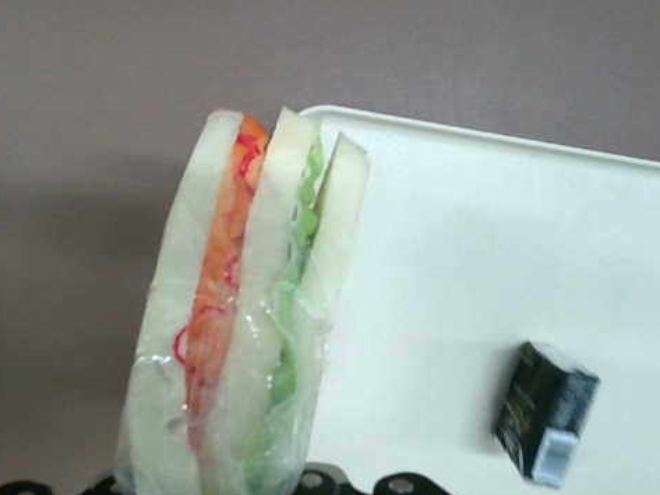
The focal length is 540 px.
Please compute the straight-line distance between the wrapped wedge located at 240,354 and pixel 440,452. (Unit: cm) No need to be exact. 32
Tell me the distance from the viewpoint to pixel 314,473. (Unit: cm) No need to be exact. 12
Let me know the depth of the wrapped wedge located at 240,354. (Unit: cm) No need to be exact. 10
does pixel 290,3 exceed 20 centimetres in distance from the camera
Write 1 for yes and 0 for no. 1
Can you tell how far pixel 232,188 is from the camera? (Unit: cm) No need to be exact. 12
